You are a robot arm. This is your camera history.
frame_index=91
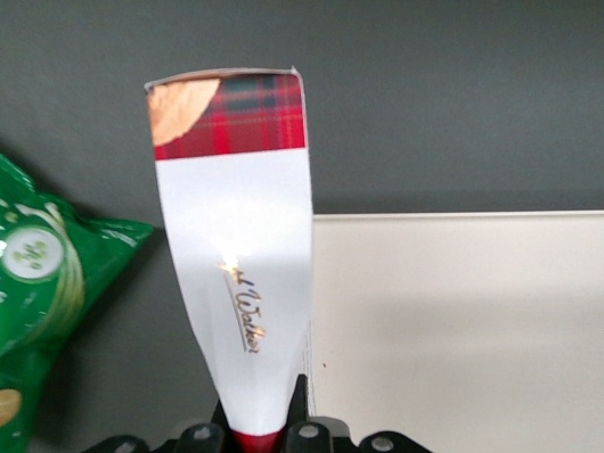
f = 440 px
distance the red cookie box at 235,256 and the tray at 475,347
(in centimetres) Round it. 35 cm
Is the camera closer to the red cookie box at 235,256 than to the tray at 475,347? yes
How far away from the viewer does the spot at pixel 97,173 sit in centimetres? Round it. 36 cm
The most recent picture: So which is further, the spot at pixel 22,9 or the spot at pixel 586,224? the spot at pixel 586,224
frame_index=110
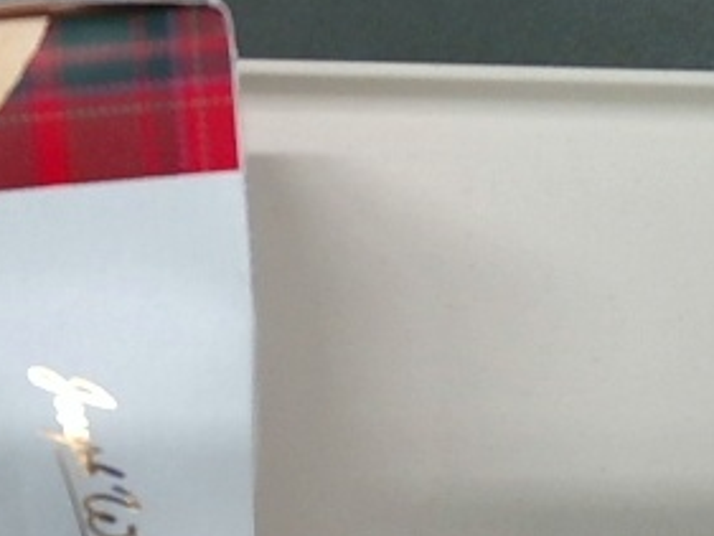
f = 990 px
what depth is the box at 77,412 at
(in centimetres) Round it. 11 cm
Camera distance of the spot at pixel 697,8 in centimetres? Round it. 25 cm
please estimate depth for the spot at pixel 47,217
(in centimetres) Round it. 11 cm
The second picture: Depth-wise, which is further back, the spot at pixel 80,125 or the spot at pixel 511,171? the spot at pixel 511,171
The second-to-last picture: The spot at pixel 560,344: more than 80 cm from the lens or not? no
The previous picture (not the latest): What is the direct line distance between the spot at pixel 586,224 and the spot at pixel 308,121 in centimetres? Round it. 27 cm
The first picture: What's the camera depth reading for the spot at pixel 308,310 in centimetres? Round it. 13 cm
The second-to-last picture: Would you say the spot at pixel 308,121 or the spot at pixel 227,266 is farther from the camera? the spot at pixel 308,121
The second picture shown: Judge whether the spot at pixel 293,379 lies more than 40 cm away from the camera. no
